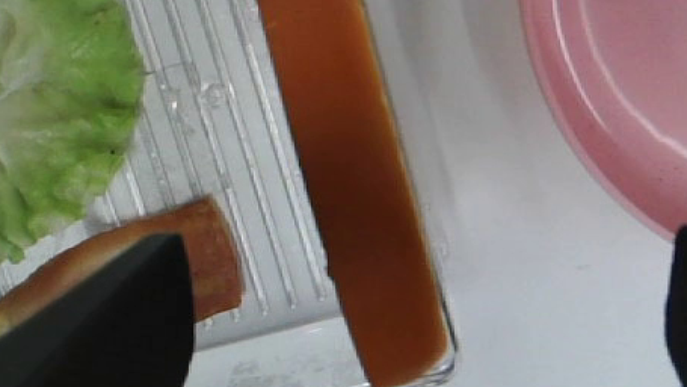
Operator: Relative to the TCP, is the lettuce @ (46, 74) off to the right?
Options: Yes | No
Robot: No
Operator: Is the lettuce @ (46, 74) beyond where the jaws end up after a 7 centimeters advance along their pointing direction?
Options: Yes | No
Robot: Yes
